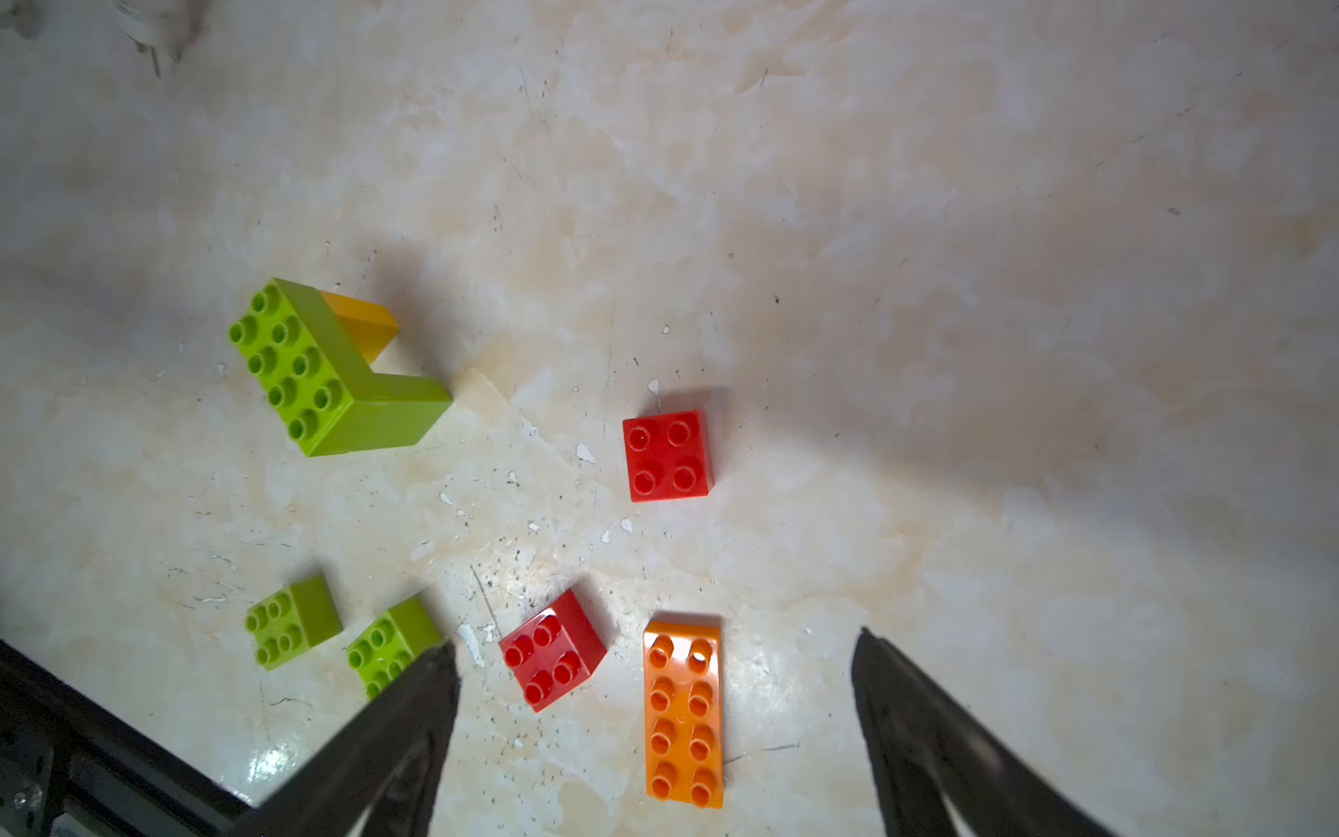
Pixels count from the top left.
The width of the top red brick @ (667,446) is 3.4 cm.
Between the small green brick @ (295,620) and the top red brick @ (667,446), the one closer to the camera is the top red brick.
